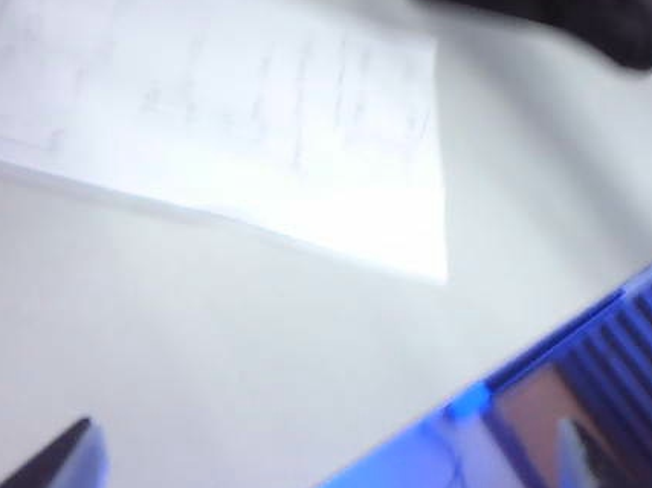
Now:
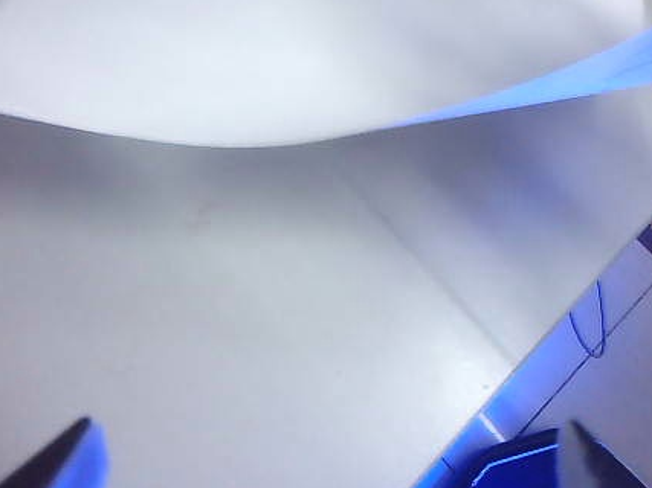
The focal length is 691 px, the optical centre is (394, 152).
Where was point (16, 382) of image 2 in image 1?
out of view
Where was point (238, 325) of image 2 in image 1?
[158, 309]
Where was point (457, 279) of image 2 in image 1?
[376, 328]
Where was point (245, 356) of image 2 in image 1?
[156, 338]
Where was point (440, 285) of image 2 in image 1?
[359, 329]
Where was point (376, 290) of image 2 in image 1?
[299, 316]
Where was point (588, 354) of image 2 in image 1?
out of view
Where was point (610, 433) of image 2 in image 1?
out of view
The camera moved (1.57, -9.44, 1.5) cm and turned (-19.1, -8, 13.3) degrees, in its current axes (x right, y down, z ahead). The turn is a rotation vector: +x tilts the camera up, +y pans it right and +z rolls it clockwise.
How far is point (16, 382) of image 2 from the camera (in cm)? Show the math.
In image 1: out of view, so can't triangulate
Depth by eye ~ 27.7 cm
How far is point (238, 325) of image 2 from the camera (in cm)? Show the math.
In image 1: (158, 309)
Lens distortion: small
Corrected for the turn = (158, 309) rotated by (19.1, 8, -13.3) degrees = (280, 112)
Disparity in y = 112 - 325 = -213 px
Pixels from centre = 112 - 152 = -40 px
Depth = (focal length * move down - pixels from centre * move ahead) / disparity = (691 * (-9.44) - (-40) * 1.5) / (-213) = (-6523.04 - (-60)) / (-213) = -6463.04 / (-213) = 30.3 cm
